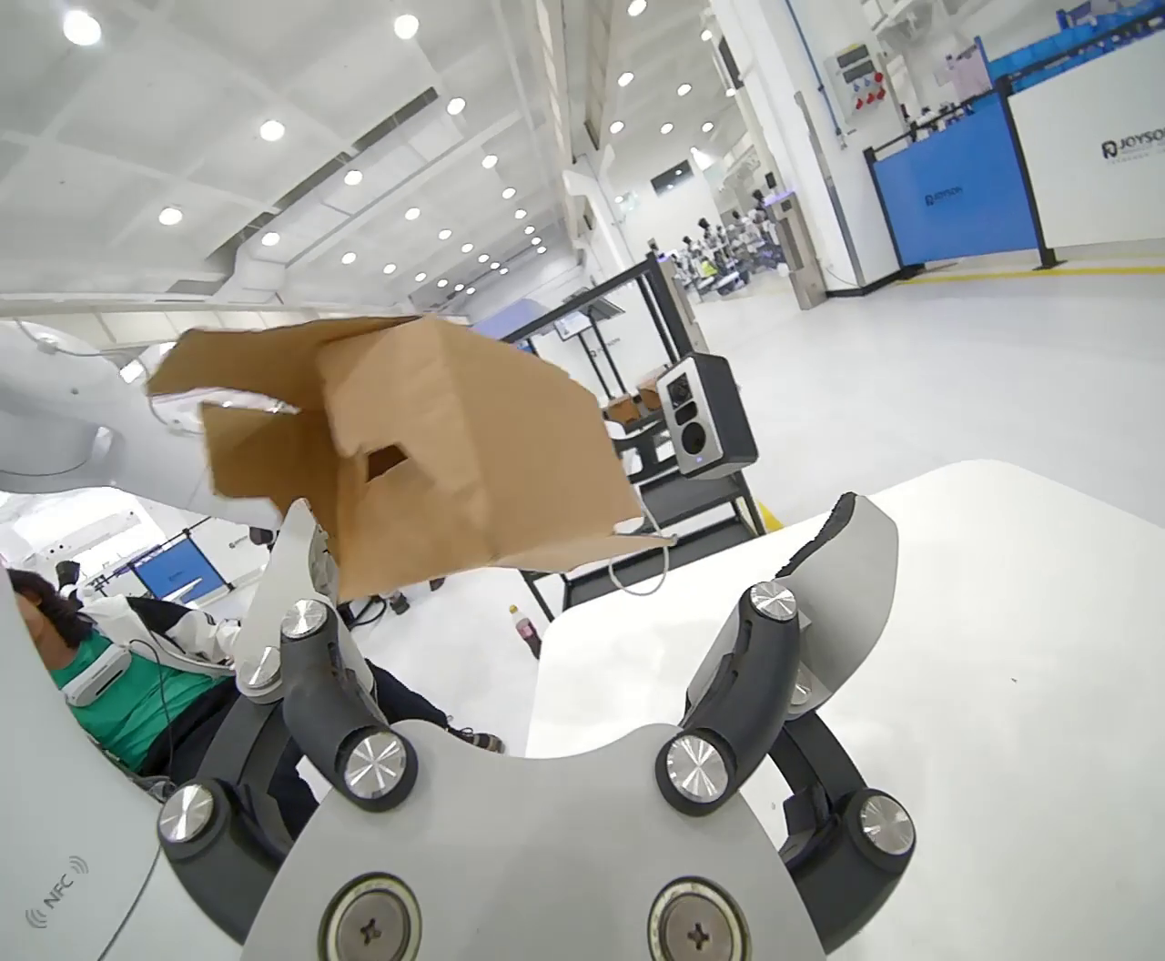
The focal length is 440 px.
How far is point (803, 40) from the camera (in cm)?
286.2
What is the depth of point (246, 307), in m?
5.07
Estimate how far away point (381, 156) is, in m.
4.18
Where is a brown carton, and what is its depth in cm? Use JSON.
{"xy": [439, 449], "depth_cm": 13.0}
